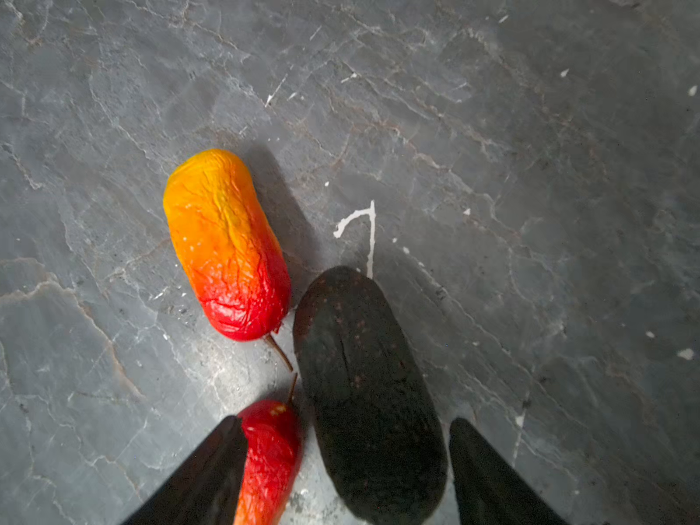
**Question:** Which is further into the scene, the spot at pixel column 677, row 498 or the spot at pixel column 84, row 162?
**Answer:** spot at pixel column 84, row 162

**Question:** If I'm looking through this camera, how far away is the spot at pixel column 534, row 316? [inches] Number only.
**Answer:** 5.4

**Question:** does the spot at pixel column 657, row 291 exceed 9 inches in distance from the camera
**Answer:** nope

**Question:** Could you estimate how far the spot at pixel column 475, row 264 is from the camera? [inches] Number only.
**Answer:** 5.5

**Question:** What's the distance to the spot at pixel column 366, row 153 from the camera position? [inches] Number only.
**Answer:** 5.8

**Question:** What's the straight distance from the spot at pixel column 366, row 153 over to the spot at pixel column 534, row 316? [inches] Number only.
**Answer:** 4.3

**Question:** Estimate the camera's range to the spot at pixel column 380, row 200. [inches] Number only.
**Answer:** 5.7

**Question:** Find the distance between the spot at pixel column 677, row 498 and the spot at pixel column 84, row 162. [inches] Number only.
**Answer:** 12.8

